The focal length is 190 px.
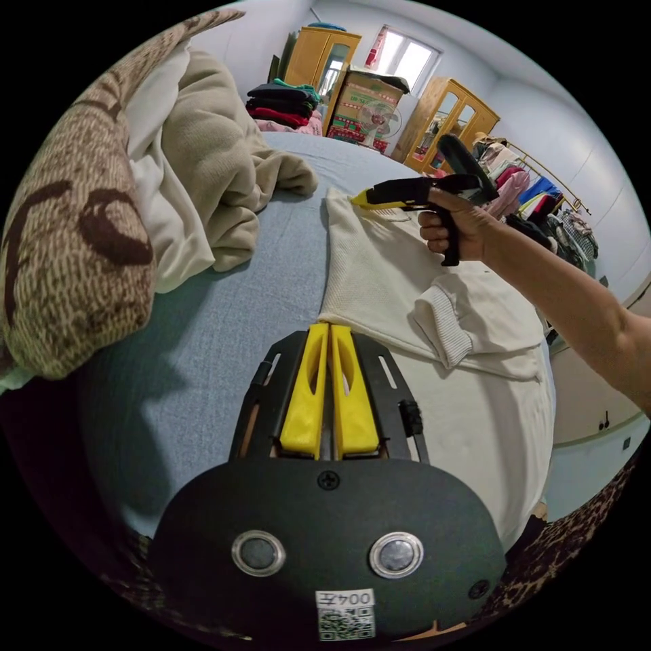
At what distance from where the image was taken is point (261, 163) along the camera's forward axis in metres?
0.228

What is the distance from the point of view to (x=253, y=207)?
0.207 metres

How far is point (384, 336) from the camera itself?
192mm

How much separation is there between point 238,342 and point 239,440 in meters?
0.118

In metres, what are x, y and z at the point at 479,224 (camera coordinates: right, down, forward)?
(0.206, -0.146, 0.186)

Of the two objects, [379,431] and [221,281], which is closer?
[379,431]

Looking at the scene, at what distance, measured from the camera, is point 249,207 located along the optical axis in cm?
19.5

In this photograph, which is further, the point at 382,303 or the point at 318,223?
the point at 318,223

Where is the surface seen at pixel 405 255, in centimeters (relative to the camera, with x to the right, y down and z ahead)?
(11.9, -11.7, 26.8)

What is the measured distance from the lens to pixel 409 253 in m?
0.274

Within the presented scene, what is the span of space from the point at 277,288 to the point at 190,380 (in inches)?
4.89

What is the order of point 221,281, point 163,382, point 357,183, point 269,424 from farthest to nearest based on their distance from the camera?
point 357,183 → point 221,281 → point 163,382 → point 269,424

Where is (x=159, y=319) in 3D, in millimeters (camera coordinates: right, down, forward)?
(-170, -13, 149)

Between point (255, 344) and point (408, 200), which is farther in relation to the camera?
point (408, 200)

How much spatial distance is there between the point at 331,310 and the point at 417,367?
0.113 m

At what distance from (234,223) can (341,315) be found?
150 mm

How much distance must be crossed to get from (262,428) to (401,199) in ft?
0.964

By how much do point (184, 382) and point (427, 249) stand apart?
0.394 m

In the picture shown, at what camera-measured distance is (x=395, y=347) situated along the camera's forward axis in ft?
0.649

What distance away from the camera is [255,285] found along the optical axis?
0.190m

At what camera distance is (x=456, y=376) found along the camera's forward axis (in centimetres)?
20.8

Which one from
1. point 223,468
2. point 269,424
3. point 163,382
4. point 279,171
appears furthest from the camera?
point 279,171

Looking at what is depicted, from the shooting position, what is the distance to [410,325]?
0.213 metres
